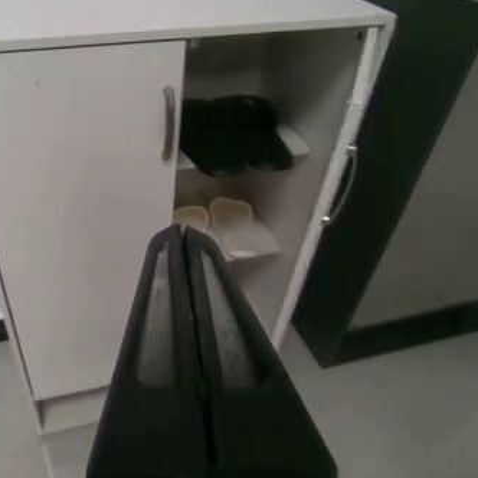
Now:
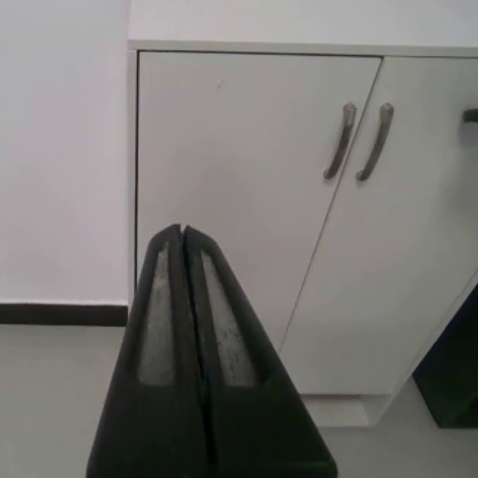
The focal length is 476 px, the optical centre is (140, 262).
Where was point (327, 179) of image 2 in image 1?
[165, 160]
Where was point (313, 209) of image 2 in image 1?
[159, 191]
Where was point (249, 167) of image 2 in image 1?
[87, 160]
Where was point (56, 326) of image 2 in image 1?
out of view
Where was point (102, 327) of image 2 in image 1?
out of view
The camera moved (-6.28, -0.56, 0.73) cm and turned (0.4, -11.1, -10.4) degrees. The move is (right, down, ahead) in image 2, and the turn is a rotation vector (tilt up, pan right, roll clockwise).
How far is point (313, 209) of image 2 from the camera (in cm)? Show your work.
In image 1: (159, 191)
Lens distortion: small
Corrected for the turn = (159, 191) rotated by (-0.4, 11.1, 10.4) degrees = (265, 206)
Disparity in x = 265 - 313 = -48 px
Pixels from centre = 265 - 140 = 125 px
Depth = (focal length × move right - pixels from centre × move ahead) / disparity = (476 × (-6.28) - 125 × 0.73) / (-48) = (-2989.28 - 91.25) / (-48) = -3080.53 / (-48) = 64.2 cm
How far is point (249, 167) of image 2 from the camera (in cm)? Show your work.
In image 1: (87, 160)
Lens distortion: small
Corrected for the turn = (87, 160) rotated by (-0.4, 11.1, 10.4) degrees = (198, 164)
Disparity in x = 198 - 249 = -51 px
Pixels from centre = 198 - 140 = 58 px
Depth = (focal length × move right - pixels from centre × move ahead) / disparity = (476 × (-6.28) - 58 × 0.73) / (-51) = (-2989.28 - 42.34) / (-51) = -3031.62 / (-51) = 59.4 cm
